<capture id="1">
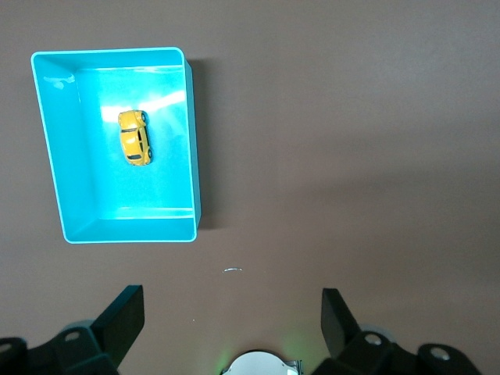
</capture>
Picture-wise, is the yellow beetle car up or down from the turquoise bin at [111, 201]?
Up.
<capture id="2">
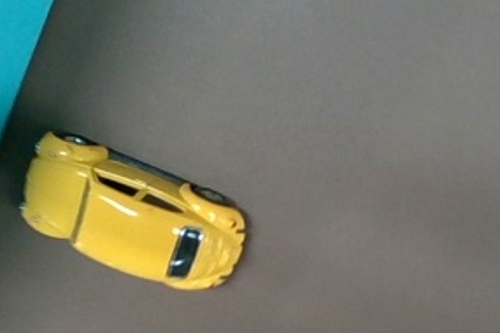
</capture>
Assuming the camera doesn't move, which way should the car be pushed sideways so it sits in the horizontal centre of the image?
Right.
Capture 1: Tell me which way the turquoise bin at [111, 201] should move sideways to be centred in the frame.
Right.
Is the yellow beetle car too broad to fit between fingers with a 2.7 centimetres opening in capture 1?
Yes.
